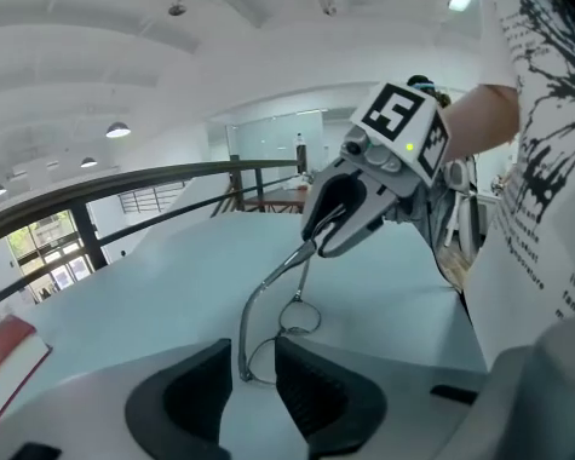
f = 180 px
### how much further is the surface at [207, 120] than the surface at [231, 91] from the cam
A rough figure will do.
0.5 meters

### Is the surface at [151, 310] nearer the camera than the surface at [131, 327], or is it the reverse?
the surface at [131, 327]

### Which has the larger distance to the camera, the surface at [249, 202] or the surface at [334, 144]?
the surface at [334, 144]

